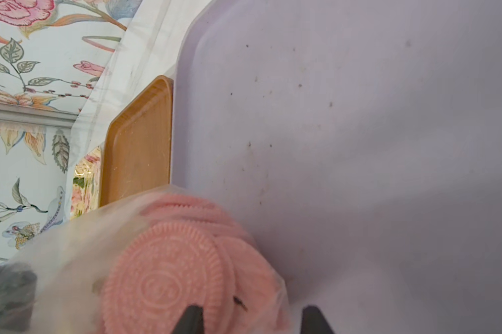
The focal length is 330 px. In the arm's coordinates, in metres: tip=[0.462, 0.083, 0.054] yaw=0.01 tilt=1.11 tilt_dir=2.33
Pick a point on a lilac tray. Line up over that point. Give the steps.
Lilac tray: pixel (456, 113)
Going straight down, the gripper lands at: (253, 330)
Error right in the image ~ 0.046 m
Error up in the image ~ 0.057 m
Image right, in the arm's axes = (cos(yaw), sin(yaw)) = (cos(0.01), sin(0.01)) = (1.000, 0.010)
Image up, in the arm's axes = (-sin(yaw), cos(yaw)) = (-0.010, 1.000)
Move = error right * image right + error up * image up = 0.046 * (1.000, 0.010) + 0.057 * (-0.010, 1.000) = (0.045, 0.057) m
Goal = tip + move = (0.462, 0.083) + (0.045, 0.057) = (0.507, 0.140) m
Length of the move = sqrt(0.045**2 + 0.057**2) = 0.073 m
Already lined up (within 0.02 m)? 0.073 >= 0.02, so no
